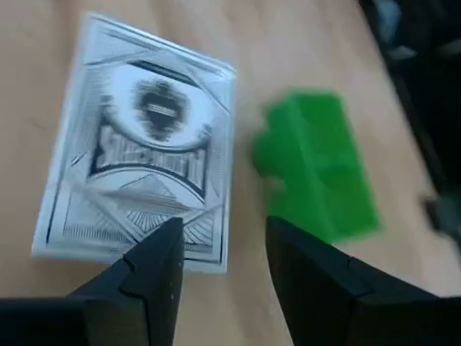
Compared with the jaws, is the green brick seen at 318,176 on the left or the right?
Right
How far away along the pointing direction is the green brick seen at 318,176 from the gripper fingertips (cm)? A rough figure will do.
2 centimeters
